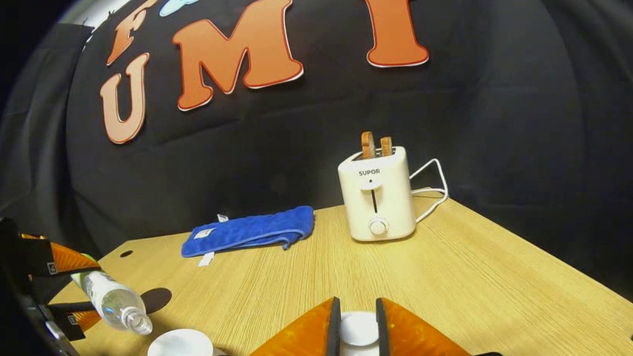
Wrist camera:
the white toaster real width: 120 millimeters
the white toaster range from camera: 406 millimeters
